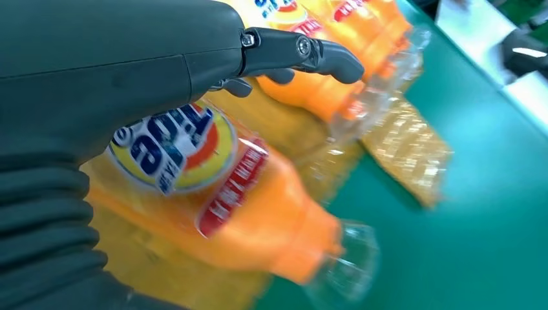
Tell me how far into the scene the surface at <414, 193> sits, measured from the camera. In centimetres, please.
23.1 centimetres
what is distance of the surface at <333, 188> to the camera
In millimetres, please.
206 millimetres
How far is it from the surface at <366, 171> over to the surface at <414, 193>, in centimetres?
4.7 centimetres
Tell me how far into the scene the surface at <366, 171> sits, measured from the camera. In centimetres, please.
22.4 centimetres
